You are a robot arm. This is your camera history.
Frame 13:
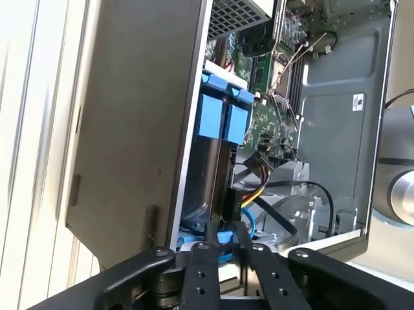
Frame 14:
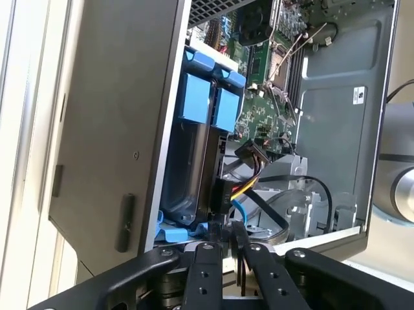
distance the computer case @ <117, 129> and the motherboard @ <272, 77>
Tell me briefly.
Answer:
It comes to 35.0 centimetres.
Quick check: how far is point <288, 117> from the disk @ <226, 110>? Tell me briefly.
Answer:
That's roughly 35.4 centimetres.
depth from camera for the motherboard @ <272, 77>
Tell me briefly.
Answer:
I'd estimate 43.9 centimetres.
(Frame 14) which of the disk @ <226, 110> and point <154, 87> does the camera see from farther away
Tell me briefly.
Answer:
The disk @ <226, 110>, I'd say.
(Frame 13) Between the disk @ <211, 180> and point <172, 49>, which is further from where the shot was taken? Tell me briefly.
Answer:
That's the disk @ <211, 180>.
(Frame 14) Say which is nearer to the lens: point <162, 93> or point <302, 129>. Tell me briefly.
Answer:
Point <162, 93> sits closer.
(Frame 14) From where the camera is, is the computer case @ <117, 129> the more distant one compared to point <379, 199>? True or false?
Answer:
False
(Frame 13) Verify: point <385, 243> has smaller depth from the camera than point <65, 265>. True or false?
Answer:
False
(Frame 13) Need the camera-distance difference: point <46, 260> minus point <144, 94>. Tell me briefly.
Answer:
Something like 8.3 centimetres.
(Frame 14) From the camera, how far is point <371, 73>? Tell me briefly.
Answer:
Point <371, 73> sits about 43.1 centimetres away.
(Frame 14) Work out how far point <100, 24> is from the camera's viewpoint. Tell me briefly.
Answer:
Estimated at 20.7 centimetres.
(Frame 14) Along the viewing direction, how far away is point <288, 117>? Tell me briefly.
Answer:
I'd estimate 49.4 centimetres.
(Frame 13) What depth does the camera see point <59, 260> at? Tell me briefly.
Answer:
It's roughly 26.3 centimetres from the lens.
